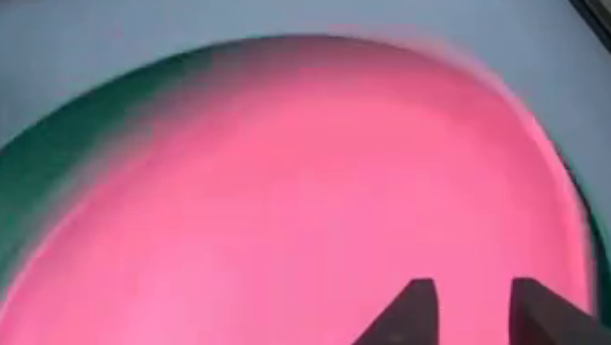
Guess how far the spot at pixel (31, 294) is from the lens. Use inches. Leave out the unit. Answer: 9
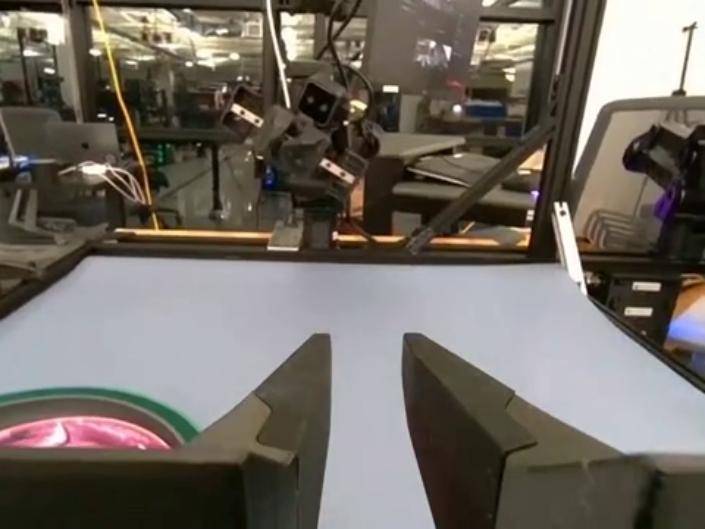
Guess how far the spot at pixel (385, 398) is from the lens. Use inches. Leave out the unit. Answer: 16
